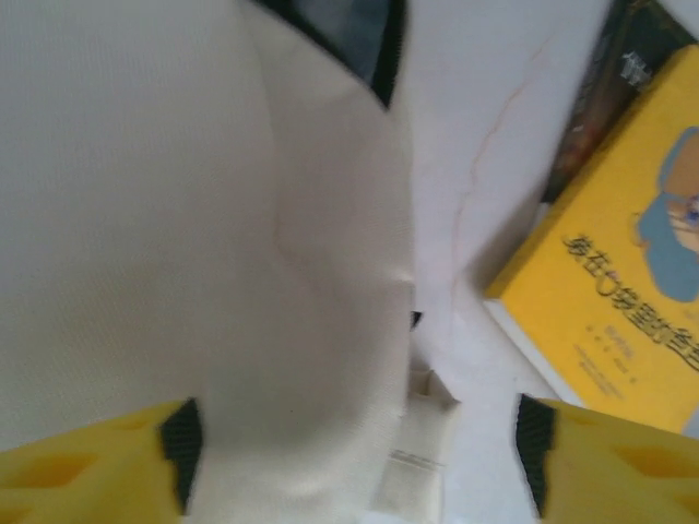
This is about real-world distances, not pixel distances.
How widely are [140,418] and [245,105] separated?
129 mm

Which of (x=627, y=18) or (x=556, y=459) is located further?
(x=627, y=18)

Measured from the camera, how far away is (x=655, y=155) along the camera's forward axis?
240 millimetres

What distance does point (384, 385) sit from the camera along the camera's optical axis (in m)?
0.117

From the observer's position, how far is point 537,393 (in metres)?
0.243

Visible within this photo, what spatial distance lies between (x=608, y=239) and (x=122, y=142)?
0.234 meters

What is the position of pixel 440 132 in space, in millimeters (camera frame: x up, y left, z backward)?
(62, -44, -209)

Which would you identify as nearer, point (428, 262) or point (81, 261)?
point (81, 261)

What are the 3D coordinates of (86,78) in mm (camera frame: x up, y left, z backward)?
(61, 89, -143)

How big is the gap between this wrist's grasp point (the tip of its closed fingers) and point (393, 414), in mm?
27

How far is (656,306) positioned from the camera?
0.238 meters

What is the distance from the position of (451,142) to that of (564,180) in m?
0.074

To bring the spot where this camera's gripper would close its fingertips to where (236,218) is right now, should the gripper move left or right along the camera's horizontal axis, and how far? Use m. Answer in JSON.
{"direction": "left", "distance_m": 0.047}

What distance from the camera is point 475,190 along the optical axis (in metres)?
0.220

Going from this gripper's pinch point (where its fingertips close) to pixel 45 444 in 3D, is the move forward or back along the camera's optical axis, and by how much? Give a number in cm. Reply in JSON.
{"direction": "back", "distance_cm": 2.2}

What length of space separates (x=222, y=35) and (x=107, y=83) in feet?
0.156

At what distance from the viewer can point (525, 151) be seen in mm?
232

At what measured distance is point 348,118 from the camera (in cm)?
15.9

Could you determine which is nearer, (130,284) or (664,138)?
(130,284)

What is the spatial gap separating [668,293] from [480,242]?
0.118 metres

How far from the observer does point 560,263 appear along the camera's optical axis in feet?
0.719

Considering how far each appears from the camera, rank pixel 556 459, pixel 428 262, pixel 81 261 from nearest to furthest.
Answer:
pixel 556 459 < pixel 81 261 < pixel 428 262

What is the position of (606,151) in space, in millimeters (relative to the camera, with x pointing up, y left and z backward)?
(60, -141, -234)

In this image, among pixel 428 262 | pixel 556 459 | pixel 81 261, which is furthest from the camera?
pixel 428 262

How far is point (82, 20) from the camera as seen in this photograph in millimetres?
146

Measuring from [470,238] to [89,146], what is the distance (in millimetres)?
169

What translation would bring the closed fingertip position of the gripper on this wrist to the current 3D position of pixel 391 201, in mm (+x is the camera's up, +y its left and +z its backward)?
(55, -13, -57)
